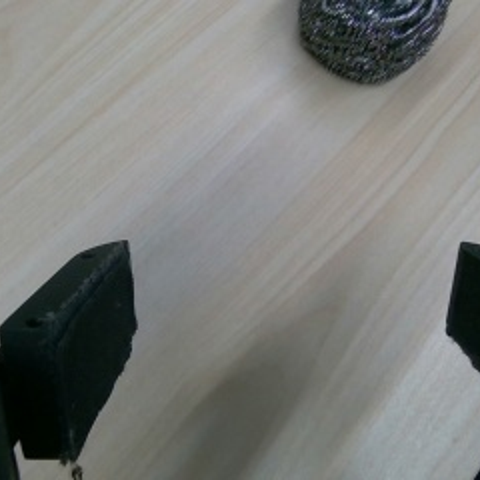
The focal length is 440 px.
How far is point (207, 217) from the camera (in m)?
0.164
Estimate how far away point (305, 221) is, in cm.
16.4
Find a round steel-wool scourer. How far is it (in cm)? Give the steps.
Location: (367, 37)
Endpoints: (303, 42), (433, 42)
Size in pixels = 433 - 303 = 130 px
True size ≈ 5.1 cm
Distance = focal length · true size / size in pixels = 440 · 5.1 / 130 = 17.3 cm
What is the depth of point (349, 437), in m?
0.142
